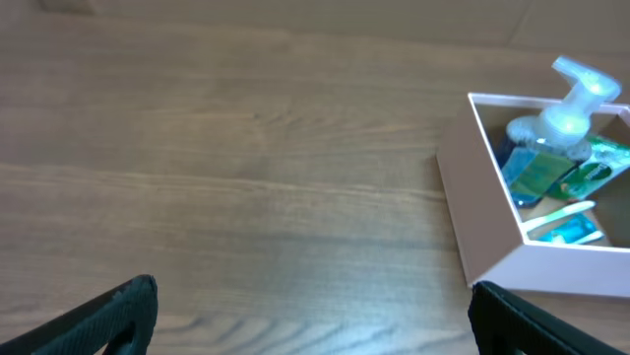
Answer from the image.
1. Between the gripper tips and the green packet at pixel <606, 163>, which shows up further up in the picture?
The green packet at pixel <606, 163> is further up in the picture.
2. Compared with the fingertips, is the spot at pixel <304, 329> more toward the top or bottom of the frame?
The spot at pixel <304, 329> is nearer the bottom of the frame than the fingertips.
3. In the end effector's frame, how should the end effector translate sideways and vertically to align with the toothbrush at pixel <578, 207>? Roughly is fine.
Shift 31 cm right and 13 cm down.
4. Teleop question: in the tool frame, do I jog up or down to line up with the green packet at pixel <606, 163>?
The gripper should go down.
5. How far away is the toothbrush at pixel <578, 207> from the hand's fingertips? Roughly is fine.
That's about 42 cm.
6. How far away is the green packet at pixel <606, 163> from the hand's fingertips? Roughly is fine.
That's about 40 cm.
